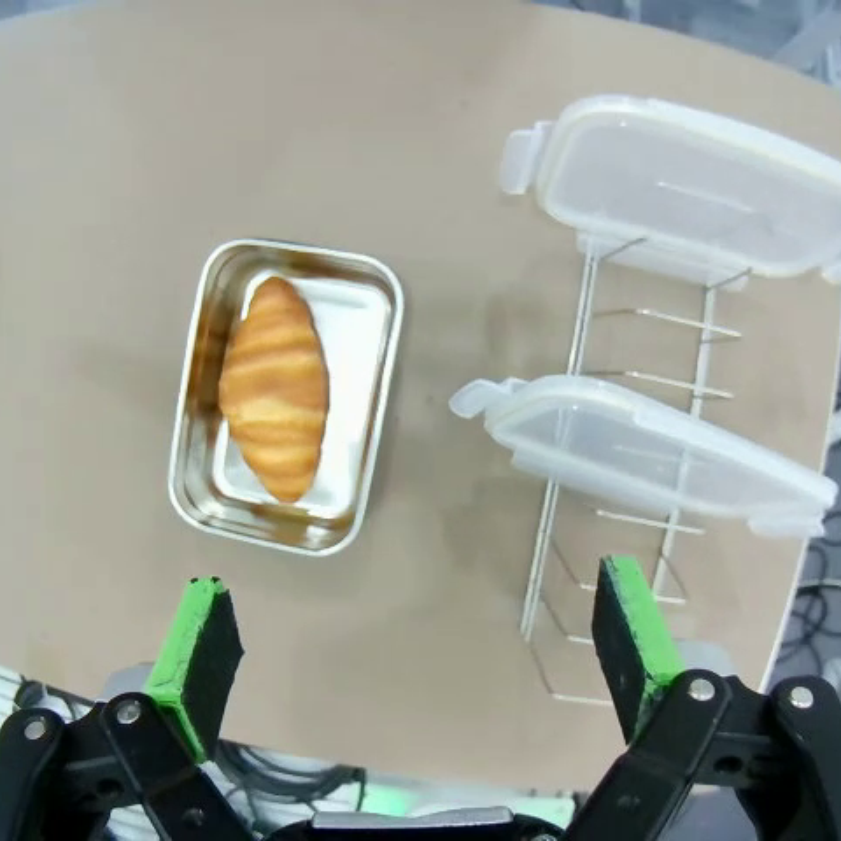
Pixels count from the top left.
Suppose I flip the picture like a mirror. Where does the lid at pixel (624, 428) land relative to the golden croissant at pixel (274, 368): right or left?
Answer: left
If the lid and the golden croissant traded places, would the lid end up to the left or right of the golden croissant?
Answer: left
